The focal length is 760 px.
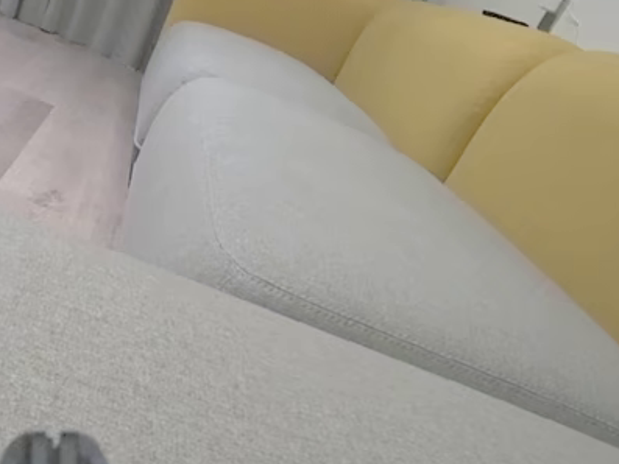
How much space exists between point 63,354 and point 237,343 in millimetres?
118

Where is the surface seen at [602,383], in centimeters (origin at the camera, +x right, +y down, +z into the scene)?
(26.5, 14.6, 81.2)

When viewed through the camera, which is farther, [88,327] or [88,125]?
[88,125]

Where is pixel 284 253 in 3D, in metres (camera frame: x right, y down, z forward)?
(-0.022, 0.018, 0.725)

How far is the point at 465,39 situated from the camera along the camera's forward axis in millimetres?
2078

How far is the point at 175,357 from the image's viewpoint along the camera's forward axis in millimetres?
343

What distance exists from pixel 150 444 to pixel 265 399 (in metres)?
0.086

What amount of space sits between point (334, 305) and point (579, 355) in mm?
279

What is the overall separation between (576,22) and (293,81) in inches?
28.76

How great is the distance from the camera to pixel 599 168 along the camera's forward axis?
1354mm

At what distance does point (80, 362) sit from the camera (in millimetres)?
297

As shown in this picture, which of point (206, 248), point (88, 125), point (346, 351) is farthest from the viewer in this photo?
point (88, 125)

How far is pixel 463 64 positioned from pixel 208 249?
1386mm

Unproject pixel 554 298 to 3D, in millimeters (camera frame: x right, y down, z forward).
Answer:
(272, 83, 1014)

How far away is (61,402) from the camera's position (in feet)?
0.869

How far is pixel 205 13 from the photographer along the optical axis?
2825 mm

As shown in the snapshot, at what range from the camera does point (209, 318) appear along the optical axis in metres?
0.416

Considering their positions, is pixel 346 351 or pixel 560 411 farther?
pixel 560 411

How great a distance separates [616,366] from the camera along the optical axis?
891 mm

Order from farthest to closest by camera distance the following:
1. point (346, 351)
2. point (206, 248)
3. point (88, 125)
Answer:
1. point (88, 125)
2. point (206, 248)
3. point (346, 351)

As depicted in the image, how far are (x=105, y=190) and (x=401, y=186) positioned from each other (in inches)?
32.95

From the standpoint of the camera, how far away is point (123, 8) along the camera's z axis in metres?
3.527

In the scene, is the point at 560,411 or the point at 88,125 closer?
the point at 560,411
